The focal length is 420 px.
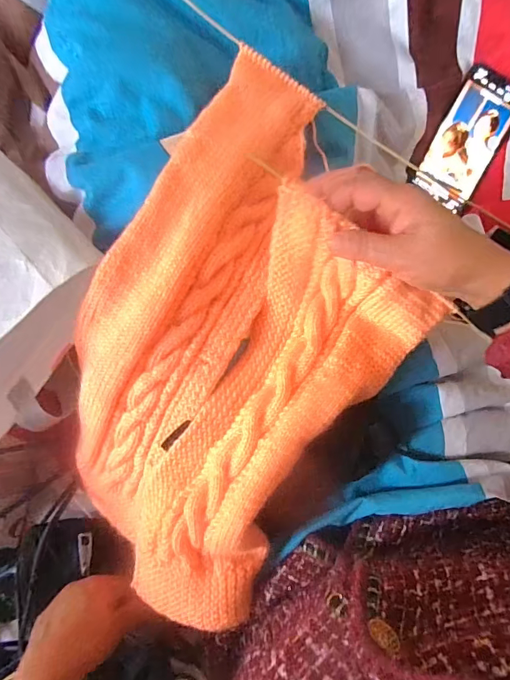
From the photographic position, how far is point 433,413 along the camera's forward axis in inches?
14.49

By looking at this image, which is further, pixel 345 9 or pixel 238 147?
pixel 345 9

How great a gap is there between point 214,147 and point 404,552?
0.352 m

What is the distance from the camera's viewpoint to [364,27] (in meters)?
0.466

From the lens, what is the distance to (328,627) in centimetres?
21.2

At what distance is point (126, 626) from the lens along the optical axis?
36.8cm

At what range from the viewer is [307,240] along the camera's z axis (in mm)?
322

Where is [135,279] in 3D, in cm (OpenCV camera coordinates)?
(-8.5, -4.0, 33.2)

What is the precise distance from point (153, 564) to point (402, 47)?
554 millimetres

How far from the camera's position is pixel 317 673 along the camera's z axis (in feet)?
0.643

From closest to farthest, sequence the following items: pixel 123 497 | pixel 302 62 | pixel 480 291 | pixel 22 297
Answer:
pixel 480 291 → pixel 22 297 → pixel 123 497 → pixel 302 62

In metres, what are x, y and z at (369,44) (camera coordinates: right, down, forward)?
(0.122, -0.297, 0.471)

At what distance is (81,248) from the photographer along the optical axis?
340 millimetres

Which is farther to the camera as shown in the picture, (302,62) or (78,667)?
(302,62)

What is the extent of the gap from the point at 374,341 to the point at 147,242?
0.190 m

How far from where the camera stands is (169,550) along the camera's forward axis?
0.325 metres

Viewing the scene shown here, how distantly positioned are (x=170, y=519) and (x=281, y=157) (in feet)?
1.009

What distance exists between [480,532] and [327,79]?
1.519 ft

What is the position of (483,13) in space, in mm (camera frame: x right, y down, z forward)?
(236, -325, 456)

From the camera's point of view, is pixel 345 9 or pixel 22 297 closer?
pixel 22 297

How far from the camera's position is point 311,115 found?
391mm

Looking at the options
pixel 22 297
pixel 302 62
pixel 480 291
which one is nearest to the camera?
pixel 480 291

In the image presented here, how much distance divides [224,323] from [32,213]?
16.3 cm
